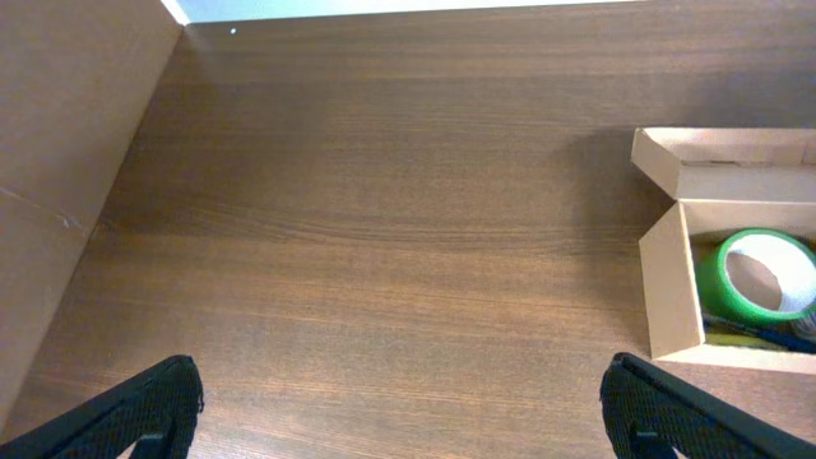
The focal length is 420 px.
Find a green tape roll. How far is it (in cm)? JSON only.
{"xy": [766, 246], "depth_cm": 41.8}
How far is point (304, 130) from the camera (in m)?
0.612
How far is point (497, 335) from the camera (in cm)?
45.4
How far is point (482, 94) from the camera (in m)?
0.593
